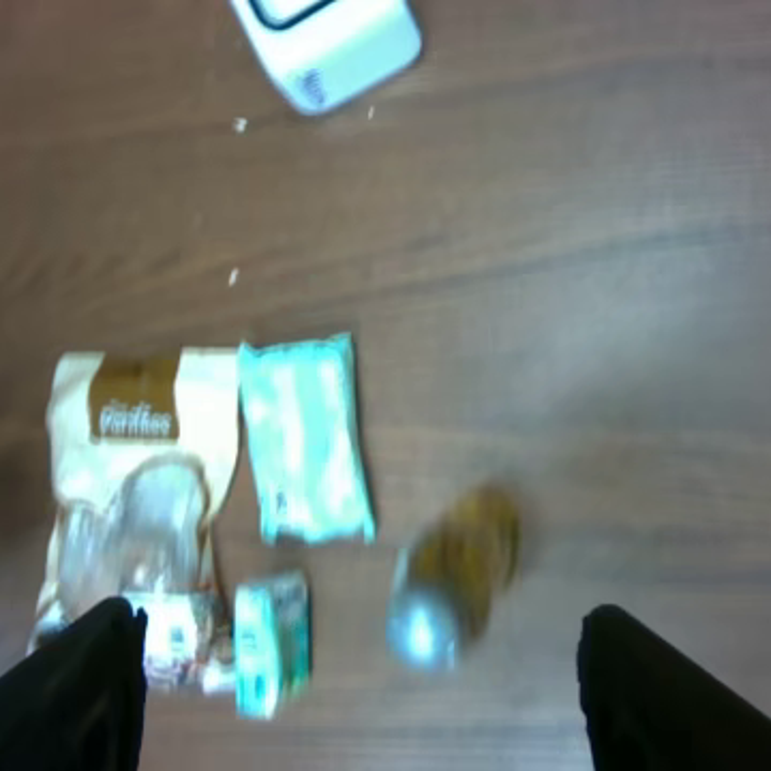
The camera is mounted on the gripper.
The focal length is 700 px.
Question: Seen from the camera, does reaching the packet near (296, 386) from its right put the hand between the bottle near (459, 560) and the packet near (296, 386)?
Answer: Yes.

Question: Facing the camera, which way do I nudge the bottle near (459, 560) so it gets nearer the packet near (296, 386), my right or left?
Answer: Right.

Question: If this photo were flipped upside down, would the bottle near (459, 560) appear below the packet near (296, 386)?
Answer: No.

